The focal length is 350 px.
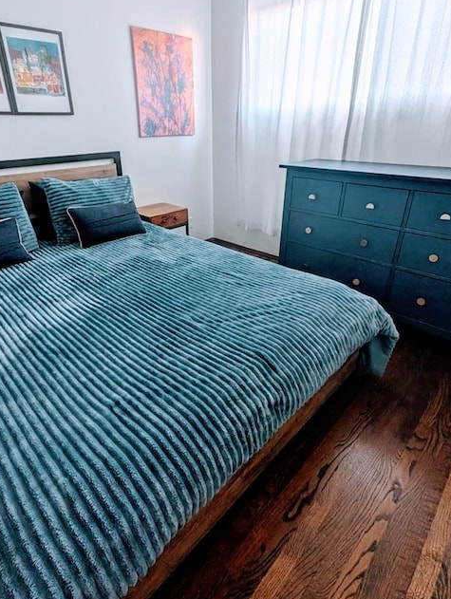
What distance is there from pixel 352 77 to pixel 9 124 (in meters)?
2.36

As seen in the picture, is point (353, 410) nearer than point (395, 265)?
Yes

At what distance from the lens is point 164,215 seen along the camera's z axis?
2890mm

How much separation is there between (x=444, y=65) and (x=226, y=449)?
2.45 metres

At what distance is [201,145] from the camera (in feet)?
11.1

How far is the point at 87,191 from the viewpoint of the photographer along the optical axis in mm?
2285

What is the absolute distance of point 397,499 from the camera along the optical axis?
4.54ft

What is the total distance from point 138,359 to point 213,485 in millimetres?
432

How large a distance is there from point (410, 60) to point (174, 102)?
6.04 ft

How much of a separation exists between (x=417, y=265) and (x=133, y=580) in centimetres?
203

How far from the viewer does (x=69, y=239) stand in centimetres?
222

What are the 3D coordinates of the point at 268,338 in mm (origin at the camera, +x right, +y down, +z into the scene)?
(145, 132, 1265)

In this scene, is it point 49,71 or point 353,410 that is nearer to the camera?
point 353,410

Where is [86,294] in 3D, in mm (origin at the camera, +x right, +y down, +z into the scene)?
(-643, -27, 1558)

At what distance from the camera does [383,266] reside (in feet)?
7.31

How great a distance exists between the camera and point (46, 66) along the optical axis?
7.09 ft

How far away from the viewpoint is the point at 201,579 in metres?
1.12

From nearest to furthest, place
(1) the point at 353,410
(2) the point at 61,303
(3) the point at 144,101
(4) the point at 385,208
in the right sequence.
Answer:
(2) the point at 61,303, (1) the point at 353,410, (4) the point at 385,208, (3) the point at 144,101

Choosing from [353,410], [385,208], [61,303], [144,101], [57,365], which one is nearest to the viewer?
[57,365]

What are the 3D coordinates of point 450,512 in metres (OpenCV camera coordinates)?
(0.78, 0.74, 1.35)

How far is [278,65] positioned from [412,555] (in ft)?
10.1

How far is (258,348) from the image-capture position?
3.97 ft

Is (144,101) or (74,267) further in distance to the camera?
(144,101)
